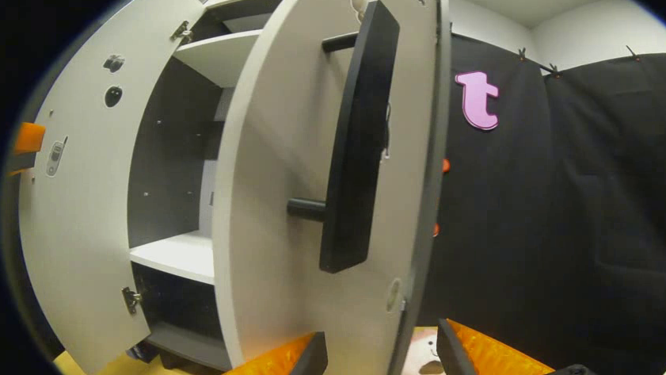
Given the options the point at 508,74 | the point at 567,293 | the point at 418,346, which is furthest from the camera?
the point at 508,74

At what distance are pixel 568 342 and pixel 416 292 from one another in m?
0.954

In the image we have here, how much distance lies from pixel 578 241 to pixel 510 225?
1.063 feet

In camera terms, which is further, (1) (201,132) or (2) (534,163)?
(2) (534,163)

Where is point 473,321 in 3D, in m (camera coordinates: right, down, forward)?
(0.538, 0.583, 0.733)

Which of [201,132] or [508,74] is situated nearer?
[201,132]

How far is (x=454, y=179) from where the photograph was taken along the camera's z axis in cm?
78.5

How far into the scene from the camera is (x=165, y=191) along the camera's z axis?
0.483 m

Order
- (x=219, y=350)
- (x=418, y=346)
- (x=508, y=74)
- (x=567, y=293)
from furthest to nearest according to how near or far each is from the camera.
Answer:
(x=508, y=74)
(x=567, y=293)
(x=418, y=346)
(x=219, y=350)

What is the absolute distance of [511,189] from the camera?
0.768 meters

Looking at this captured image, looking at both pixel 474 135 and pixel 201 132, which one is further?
pixel 474 135

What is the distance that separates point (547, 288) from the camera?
66.0 cm

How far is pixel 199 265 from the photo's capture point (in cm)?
36.2

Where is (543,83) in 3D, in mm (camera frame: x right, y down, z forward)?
(956, -637, 796)

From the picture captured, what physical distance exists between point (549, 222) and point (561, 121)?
1.761 feet

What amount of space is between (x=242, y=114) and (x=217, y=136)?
635mm

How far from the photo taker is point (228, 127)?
106mm

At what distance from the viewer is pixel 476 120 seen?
79.7cm

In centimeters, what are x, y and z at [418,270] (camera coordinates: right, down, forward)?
(11.2, 12.4, 30.2)

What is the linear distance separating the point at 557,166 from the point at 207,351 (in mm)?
1355

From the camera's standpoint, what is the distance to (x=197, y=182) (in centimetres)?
62.5

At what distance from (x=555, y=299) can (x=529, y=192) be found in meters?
0.525

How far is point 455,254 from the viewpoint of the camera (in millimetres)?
762
